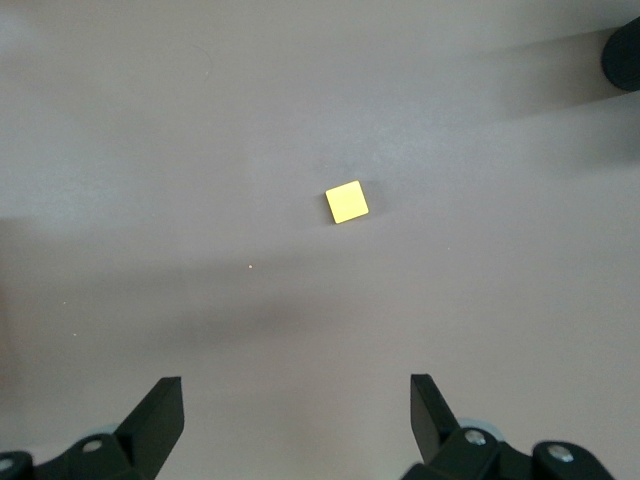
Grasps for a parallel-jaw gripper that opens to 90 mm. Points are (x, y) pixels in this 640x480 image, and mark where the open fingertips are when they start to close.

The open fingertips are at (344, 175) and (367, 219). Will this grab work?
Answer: Yes

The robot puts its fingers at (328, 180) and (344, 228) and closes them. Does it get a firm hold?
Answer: Yes

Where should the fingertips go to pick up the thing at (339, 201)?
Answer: [[324, 209], [368, 194]]

